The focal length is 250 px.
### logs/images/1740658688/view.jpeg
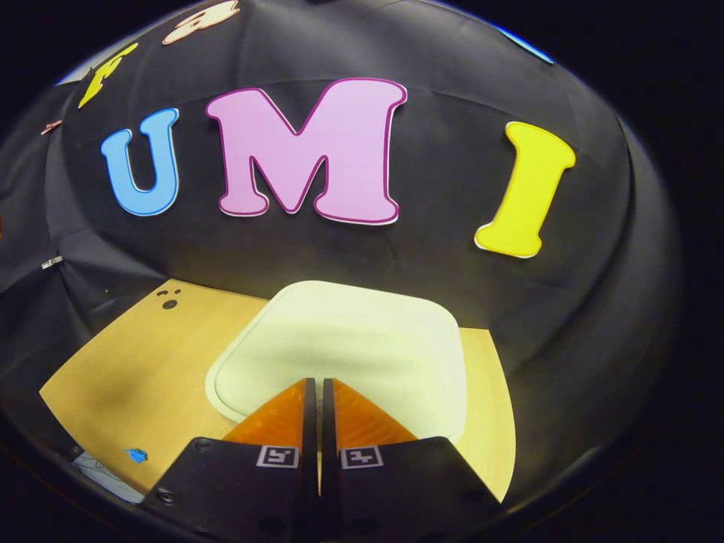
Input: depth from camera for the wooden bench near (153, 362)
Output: Approximately 37.0 cm.
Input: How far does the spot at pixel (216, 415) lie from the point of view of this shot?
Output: Approximately 31.0 cm.
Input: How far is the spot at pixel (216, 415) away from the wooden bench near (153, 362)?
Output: Approximately 24.0 cm.
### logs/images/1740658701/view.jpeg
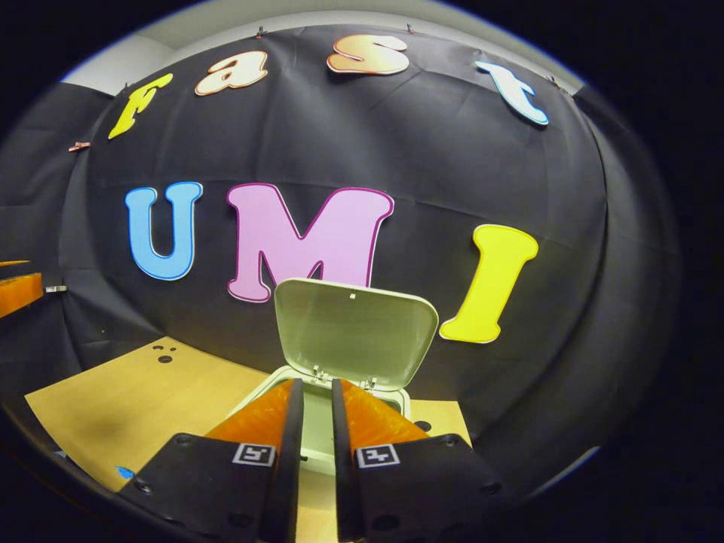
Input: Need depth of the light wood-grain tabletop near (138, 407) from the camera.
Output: Approximately 30.6 cm.
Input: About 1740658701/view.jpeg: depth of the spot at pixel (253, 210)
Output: Approximately 46.0 cm.
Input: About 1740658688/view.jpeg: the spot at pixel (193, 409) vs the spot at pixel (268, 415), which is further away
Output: The spot at pixel (193, 409).
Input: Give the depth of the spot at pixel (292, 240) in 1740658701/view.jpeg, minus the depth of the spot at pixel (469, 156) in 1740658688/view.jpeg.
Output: 14.8 cm.
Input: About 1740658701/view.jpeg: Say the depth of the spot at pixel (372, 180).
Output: Approximately 43.0 cm.
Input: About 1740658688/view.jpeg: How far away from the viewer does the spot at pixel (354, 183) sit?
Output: Approximately 37.6 cm.
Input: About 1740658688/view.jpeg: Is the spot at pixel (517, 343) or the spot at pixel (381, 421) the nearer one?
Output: The spot at pixel (381, 421).
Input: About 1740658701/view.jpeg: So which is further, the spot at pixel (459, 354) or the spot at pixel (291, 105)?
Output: The spot at pixel (459, 354).
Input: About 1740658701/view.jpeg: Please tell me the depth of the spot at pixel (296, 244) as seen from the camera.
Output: Approximately 47.2 cm.
